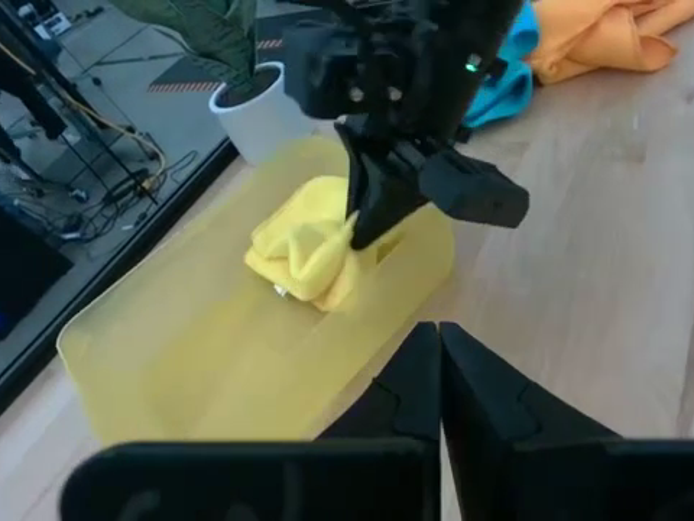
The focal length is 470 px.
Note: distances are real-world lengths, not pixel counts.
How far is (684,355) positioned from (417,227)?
169mm

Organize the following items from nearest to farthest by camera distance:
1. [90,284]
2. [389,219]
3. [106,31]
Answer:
[389,219]
[90,284]
[106,31]

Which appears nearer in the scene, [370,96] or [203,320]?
[370,96]

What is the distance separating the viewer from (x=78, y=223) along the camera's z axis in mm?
2624

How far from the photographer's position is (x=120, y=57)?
13.290ft

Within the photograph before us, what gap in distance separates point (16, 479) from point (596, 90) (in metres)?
0.57

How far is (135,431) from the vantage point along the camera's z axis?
34.4 centimetres

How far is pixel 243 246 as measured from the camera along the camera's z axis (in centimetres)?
40.9

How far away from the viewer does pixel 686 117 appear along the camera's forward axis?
341mm

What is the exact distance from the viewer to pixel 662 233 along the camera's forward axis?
285 millimetres

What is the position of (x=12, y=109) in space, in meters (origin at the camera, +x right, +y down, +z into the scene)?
(-1.915, -0.870, 2.898)

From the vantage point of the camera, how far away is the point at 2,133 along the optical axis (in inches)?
108.60

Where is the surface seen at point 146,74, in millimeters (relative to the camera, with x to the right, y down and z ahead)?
(-1554, -1456, 3840)

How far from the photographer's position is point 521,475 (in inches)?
2.07

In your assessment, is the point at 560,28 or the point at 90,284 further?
the point at 90,284

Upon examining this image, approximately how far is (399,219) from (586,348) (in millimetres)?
135

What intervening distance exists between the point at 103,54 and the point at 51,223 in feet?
6.61

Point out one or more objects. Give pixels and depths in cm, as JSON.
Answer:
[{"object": "towel", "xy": [302, 249], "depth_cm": 33.5}]
